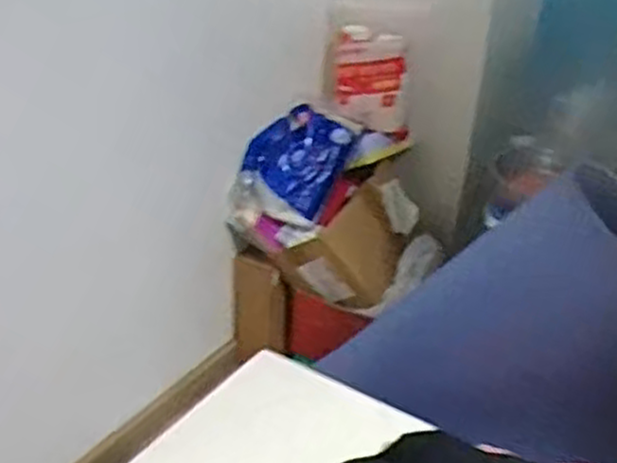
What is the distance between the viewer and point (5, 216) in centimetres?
74.4

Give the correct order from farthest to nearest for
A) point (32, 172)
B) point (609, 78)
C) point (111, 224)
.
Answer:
point (609, 78)
point (111, 224)
point (32, 172)

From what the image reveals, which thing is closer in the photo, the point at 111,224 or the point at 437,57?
the point at 111,224

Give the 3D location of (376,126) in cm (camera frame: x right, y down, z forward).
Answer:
(12.6, -19.5, 138.5)

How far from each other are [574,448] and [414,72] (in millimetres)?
730

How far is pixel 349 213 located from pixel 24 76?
2.524 ft

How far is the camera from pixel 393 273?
1.42 metres

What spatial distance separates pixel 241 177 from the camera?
132.9 cm

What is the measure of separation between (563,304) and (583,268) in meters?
0.06

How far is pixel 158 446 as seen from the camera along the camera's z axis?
0.80 m

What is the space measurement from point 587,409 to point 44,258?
0.71m

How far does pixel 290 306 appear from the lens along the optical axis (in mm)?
1428

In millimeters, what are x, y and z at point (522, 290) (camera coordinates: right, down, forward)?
(280, 77, 963)

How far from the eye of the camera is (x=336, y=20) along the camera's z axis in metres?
1.41

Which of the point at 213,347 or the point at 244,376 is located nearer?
the point at 244,376

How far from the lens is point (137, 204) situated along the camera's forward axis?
944 mm

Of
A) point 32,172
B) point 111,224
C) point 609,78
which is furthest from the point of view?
point 609,78

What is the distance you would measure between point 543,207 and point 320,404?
364mm

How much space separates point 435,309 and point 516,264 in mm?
127

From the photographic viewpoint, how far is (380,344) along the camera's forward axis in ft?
3.44

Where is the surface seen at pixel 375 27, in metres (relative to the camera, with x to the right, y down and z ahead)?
(0.126, -0.382, 1.398)

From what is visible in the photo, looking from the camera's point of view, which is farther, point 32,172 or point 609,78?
point 609,78

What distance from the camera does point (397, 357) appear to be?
103.4 cm
